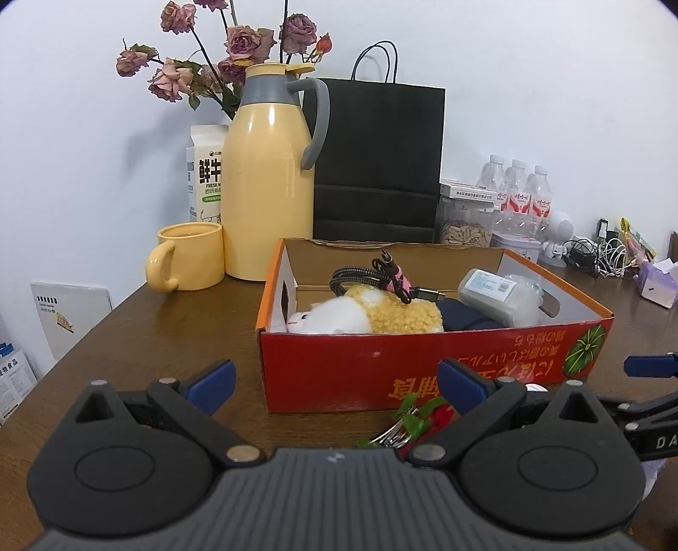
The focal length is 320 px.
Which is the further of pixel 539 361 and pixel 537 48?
pixel 537 48

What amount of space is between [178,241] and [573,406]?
1.371ft

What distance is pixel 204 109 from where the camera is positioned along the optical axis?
1.893 feet

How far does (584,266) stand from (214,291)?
2.685 ft

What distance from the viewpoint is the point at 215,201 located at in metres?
0.486

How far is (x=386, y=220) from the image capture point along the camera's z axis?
55.8cm

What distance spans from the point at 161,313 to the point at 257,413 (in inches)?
8.13

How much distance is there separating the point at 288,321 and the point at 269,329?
0.074 meters

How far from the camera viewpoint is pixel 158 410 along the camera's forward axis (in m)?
0.077

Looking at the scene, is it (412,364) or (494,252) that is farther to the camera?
(494,252)

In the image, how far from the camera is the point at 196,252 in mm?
387

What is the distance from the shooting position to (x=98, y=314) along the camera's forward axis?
0.752m

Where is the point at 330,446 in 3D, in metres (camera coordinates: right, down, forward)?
(-0.004, 0.107, 0.189)

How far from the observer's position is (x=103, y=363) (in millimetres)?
237

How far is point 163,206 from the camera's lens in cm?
65.5

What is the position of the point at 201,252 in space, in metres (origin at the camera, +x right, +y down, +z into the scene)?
(-0.179, -0.041, 0.393)

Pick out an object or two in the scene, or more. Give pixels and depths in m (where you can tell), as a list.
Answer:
- yellow thermos jug [267,182]: 0.393 m
- white-and-yellow plush toy [381,313]: 0.270 m
- coiled black cable [368,275]
- black paper bag [377,161]: 0.526 m
- white plastic bottle [495,296]: 0.295 m
- yellow mug [190,262]: 0.388 m

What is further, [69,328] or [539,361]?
[69,328]
